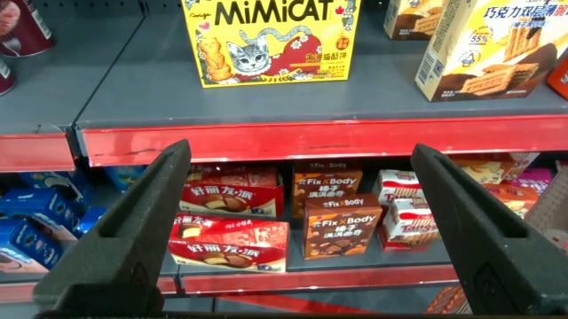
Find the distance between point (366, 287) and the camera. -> Around 76.4 centimeters
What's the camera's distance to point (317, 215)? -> Around 60.7 centimeters
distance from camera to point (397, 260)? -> Around 73.6 centimeters
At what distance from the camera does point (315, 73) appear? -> Around 36.2 centimeters
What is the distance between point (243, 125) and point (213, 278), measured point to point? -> Around 45.4 centimeters
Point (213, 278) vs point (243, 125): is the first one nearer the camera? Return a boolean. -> False
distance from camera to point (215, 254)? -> Around 58.6 centimeters
